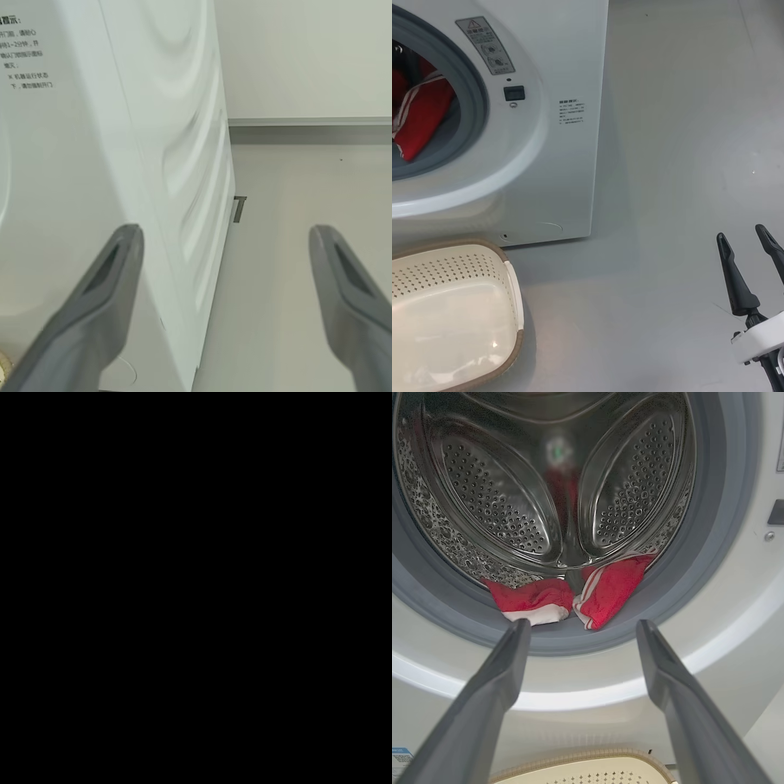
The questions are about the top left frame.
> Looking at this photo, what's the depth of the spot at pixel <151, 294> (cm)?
37.8 cm
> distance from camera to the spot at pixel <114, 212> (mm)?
325 mm
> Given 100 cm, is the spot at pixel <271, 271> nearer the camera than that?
Yes
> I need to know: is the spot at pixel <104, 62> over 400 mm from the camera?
No
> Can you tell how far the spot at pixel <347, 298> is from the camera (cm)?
8.4 cm
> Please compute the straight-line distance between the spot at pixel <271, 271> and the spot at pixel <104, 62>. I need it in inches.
18.3 in
